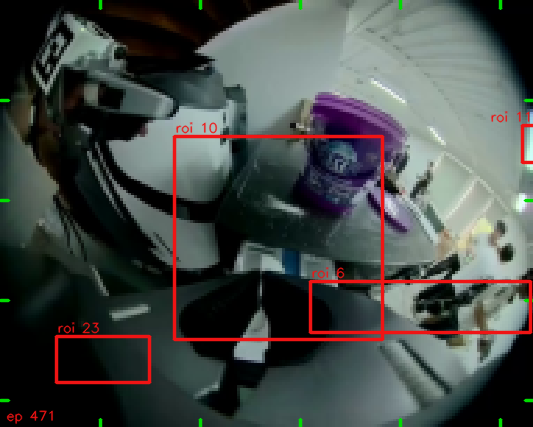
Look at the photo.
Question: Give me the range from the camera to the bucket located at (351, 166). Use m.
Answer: 0.146 metres.

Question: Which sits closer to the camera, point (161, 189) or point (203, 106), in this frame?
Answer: Point (203, 106).

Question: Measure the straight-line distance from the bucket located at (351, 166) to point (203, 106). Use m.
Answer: 0.344 metres.

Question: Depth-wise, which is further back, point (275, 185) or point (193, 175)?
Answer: Point (193, 175).

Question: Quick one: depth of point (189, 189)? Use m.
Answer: 0.339 metres.

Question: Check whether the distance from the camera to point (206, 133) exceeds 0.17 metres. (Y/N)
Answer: Y.

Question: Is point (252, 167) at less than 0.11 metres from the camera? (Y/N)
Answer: N.

